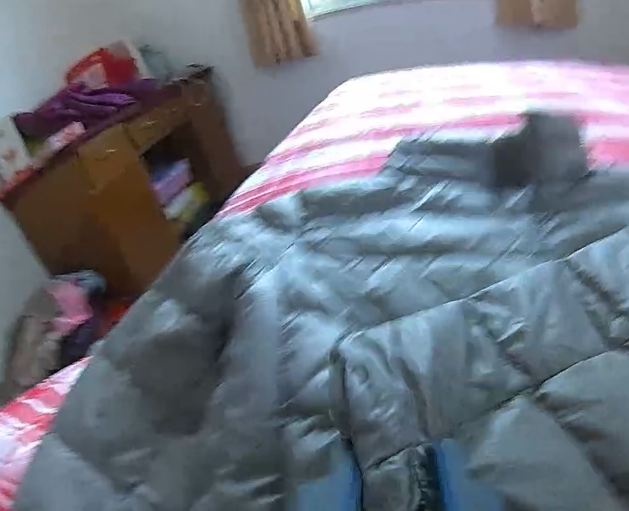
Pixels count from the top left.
**Say how far the point at (409, 231) is from the point at (608, 474). In millimetres, please.**
around 205 mm

**Could you figure out which of the point at (409, 231) and the point at (149, 414) is farther away?**
the point at (409, 231)

**Is the distance from the camera to the point at (492, 22) smaller than the distance from the camera to the point at (242, 395)? (Y/N)**
N

**Distance of the point at (242, 395) relative to the point at (103, 200) (millimetres)?**
around 1364 mm

**Need the farther of the point at (103, 200) and the point at (608, 474) from the camera.**
the point at (103, 200)

**Give me the depth of the point at (546, 324). In millimetres, please.**
around 183 mm

